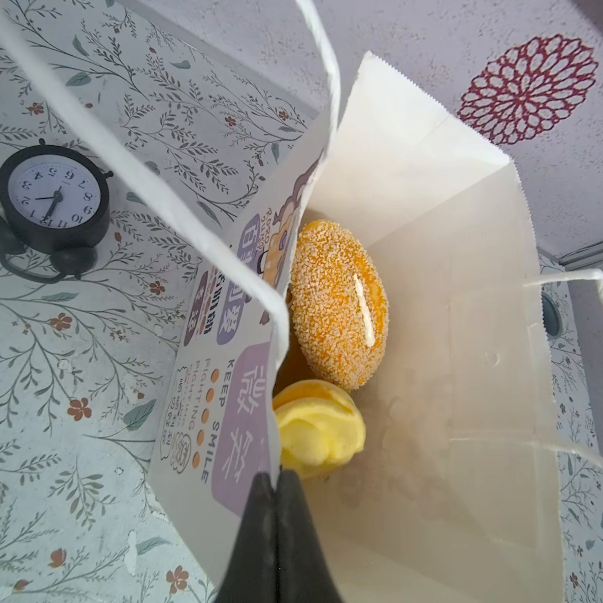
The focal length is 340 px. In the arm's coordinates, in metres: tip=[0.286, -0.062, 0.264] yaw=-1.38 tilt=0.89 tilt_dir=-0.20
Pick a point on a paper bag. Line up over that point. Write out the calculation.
Paper bag: pixel (436, 516)
Spot straight below the gripper: (194, 460)
Error right in the image: about 0.110 m
Error up in the image: about -0.025 m
Image right, in the arm's axes = (cos(yaw), sin(yaw)) = (cos(-1.38), sin(-1.38)) = (0.190, -0.982)
Image up, in the arm's axes = (-sin(yaw), cos(yaw)) = (0.982, 0.190)
Move = error right * image right + error up * image up = 0.110 * (0.190, -0.982) + (-0.025) * (0.982, 0.190) = (-0.004, -0.113) m
New position = tip + move = (0.286, -0.062) + (-0.004, -0.113) = (0.282, -0.175) m
Length of the move = sqrt((-0.004)^2 + (-0.113)^2) = 0.113 m
Lined up to begin with (within 0.02 m)? 0.113 >= 0.02, so no
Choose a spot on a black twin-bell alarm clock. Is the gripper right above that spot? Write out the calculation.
Black twin-bell alarm clock: pixel (51, 185)
Spot straight below the gripper: (194, 460)
Error right in the image: about -0.120 m
Error up in the image: about 0.214 m
Image right, in the arm's axes = (cos(yaw), sin(yaw)) = (cos(-1.38), sin(-1.38)) = (0.190, -0.982)
Image up, in the arm's axes = (-sin(yaw), cos(yaw)) = (0.982, 0.190)
Move = error right * image right + error up * image up = -0.120 * (0.190, -0.982) + 0.214 * (0.982, 0.190) = (0.187, 0.159) m
New position = tip + move = (0.286, -0.062) + (0.187, 0.159) = (0.473, 0.097) m
Length of the move = sqrt(0.187^2 + 0.159^2) = 0.245 m
Lined up (within 0.02 m)? 0.245 >= 0.02, so no
